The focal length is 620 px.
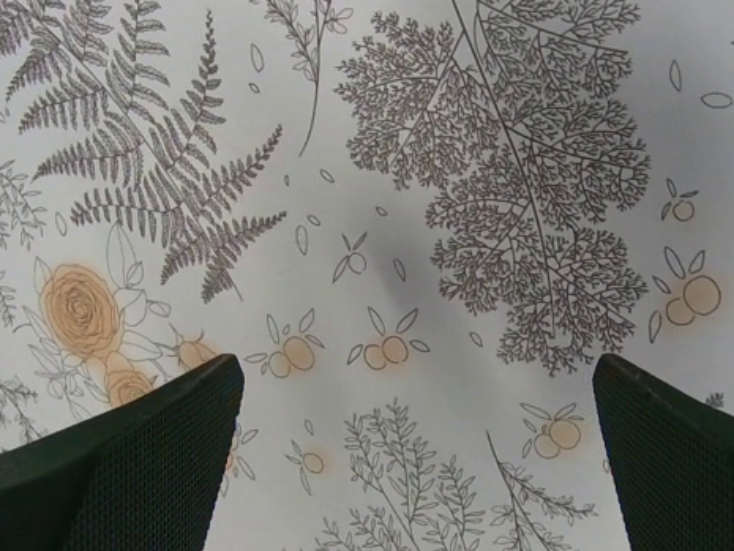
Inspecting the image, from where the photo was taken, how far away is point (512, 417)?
0.196 m

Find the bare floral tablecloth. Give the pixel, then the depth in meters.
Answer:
(414, 423), 0.211 meters

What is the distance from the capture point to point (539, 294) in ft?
0.603

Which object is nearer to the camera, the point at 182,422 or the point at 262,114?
the point at 182,422

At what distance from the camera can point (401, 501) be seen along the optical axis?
22.0 cm

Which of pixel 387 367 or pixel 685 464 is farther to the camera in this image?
pixel 387 367

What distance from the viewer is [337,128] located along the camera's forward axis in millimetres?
198

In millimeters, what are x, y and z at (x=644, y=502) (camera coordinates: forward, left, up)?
(111, -52, -43)

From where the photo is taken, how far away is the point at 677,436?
9.6 centimetres

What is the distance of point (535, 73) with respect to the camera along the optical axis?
0.170m

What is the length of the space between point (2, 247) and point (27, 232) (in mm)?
17

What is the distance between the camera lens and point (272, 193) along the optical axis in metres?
0.212

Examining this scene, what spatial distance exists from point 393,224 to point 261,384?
0.081 meters

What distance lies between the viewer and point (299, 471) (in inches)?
9.25

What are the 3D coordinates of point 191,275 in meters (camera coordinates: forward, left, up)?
(0.233, 0.064, 0.000)

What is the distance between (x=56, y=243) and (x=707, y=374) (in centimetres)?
24.0

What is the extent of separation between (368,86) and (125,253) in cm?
11.6
